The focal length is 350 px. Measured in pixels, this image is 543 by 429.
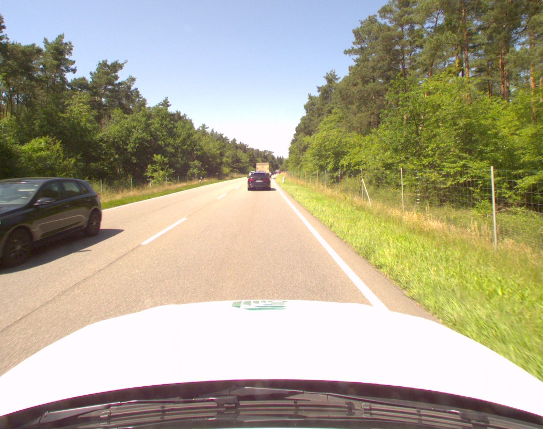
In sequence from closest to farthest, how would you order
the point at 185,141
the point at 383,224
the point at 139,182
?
1. the point at 383,224
2. the point at 139,182
3. the point at 185,141

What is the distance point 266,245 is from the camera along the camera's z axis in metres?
7.20

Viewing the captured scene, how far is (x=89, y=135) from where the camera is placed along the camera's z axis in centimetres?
3019

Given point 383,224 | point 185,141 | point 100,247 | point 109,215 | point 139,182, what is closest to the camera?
point 100,247

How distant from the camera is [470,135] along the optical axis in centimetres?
2019

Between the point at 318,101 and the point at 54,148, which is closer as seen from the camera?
the point at 54,148

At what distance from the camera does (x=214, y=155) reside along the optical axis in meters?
65.9

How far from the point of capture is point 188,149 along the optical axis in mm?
59269

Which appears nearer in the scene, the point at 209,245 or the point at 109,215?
the point at 209,245

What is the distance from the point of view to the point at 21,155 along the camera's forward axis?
17755 mm

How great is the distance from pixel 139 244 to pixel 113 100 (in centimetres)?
4819

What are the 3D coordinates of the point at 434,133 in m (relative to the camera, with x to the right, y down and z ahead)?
(8.81, -4.38, 18.84)

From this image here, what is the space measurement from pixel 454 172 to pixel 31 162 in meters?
25.6

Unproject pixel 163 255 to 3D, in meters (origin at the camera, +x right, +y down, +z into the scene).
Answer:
(-2.00, 0.73, 6.39)

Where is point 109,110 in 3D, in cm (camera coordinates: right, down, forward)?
(-2554, -1601, 5147)

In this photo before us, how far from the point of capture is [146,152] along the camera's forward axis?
4196 centimetres

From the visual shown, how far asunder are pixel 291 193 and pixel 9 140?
16654 mm

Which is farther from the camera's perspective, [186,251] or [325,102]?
[325,102]

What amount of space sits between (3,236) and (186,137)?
5676 centimetres

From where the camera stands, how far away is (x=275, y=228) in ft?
30.5

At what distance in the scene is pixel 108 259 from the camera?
6.11 meters

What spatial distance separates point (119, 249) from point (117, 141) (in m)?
35.8

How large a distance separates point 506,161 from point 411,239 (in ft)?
37.3
